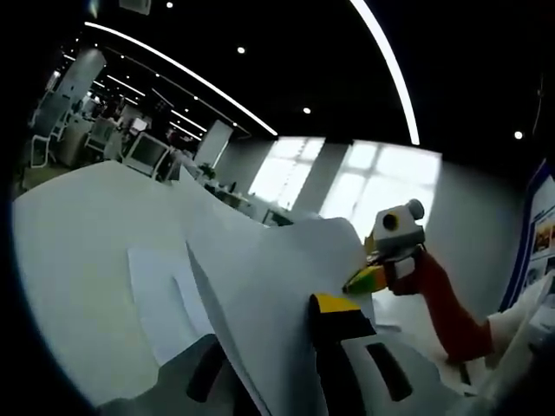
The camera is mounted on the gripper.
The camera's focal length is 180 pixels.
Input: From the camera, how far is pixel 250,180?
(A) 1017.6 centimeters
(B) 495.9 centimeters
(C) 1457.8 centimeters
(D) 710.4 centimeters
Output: (B)
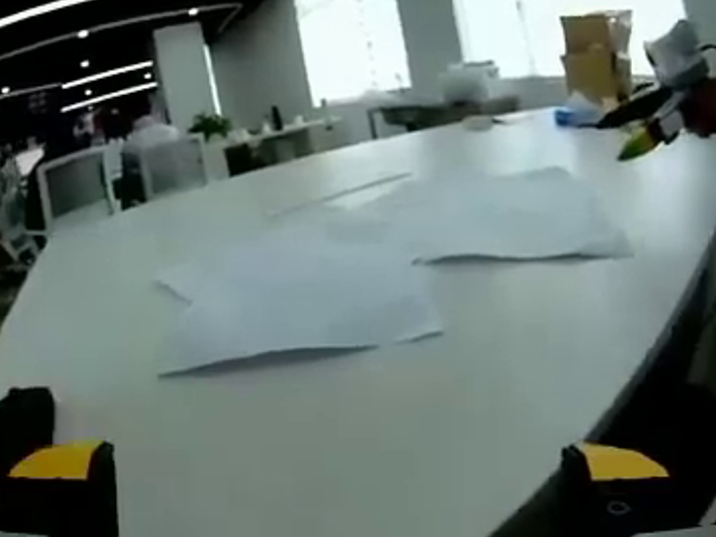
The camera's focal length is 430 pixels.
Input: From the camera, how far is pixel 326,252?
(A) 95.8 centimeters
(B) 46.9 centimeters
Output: (B)
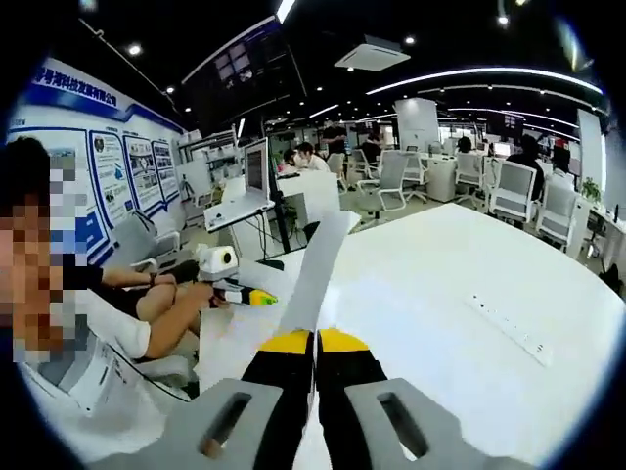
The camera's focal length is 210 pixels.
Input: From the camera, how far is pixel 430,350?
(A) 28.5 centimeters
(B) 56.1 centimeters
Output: (A)
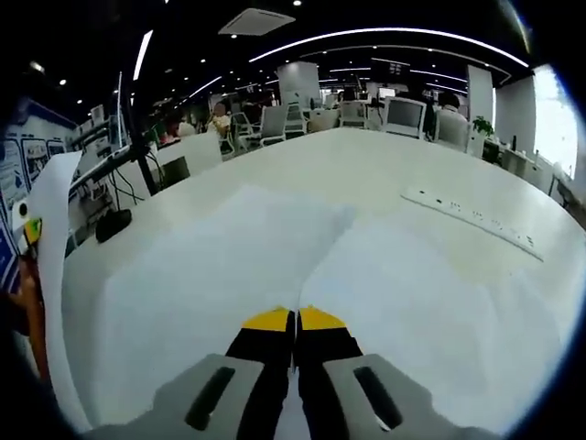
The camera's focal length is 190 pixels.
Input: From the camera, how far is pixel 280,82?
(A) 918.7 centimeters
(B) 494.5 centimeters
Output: (B)
